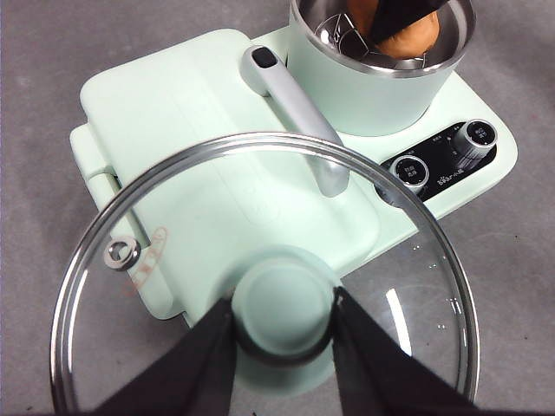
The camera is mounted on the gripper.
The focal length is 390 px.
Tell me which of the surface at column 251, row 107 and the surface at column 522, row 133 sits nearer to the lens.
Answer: The surface at column 251, row 107
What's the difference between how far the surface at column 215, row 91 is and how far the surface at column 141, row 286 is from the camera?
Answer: Approximately 6.6 cm
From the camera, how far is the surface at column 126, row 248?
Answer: Approximately 15.0 cm
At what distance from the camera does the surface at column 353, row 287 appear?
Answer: Approximately 36.2 cm
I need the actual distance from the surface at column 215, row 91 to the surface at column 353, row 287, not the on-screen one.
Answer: Approximately 21.6 cm
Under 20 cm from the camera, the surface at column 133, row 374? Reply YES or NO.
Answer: NO
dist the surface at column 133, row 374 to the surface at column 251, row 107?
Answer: Approximately 24.5 cm
